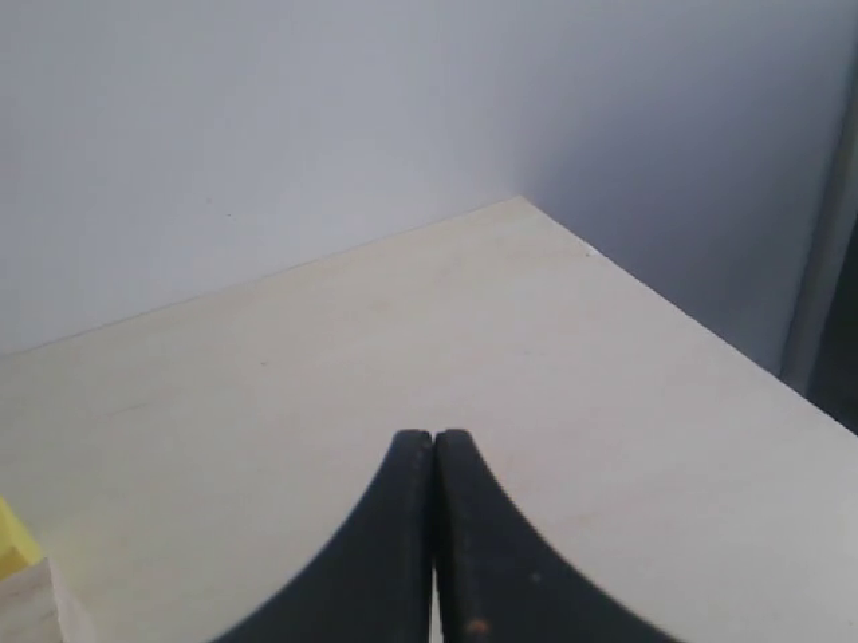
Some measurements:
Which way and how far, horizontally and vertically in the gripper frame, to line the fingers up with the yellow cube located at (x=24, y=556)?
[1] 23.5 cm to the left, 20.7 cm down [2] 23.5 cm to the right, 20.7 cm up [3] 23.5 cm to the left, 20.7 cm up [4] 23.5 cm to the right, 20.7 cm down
[1] 23.5 cm to the left, 20.7 cm down
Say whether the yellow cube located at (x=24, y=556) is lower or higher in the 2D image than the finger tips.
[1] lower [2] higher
[1] lower
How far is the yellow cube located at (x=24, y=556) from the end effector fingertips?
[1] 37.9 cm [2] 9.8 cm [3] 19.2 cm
[1] 37.9 cm
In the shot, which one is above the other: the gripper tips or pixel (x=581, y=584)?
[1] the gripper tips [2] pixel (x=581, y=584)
[1] the gripper tips
